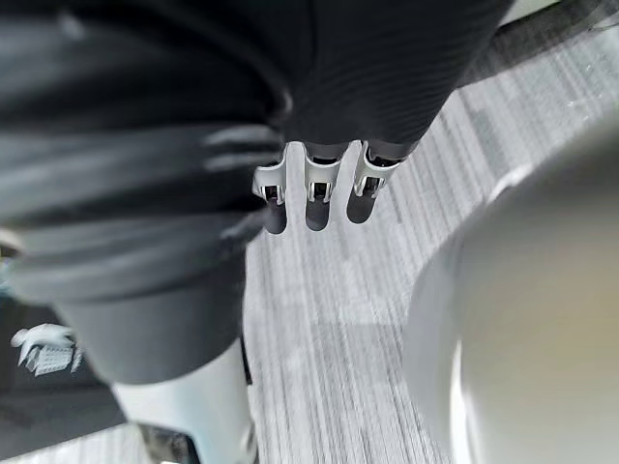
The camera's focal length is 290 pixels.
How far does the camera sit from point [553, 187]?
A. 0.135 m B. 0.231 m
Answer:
A
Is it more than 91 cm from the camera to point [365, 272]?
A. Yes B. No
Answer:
B
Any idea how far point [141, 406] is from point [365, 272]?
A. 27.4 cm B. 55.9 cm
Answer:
B
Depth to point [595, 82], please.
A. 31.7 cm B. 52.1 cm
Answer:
B
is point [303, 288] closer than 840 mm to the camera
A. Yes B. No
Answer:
A
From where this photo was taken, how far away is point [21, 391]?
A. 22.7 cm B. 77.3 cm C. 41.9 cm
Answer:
C
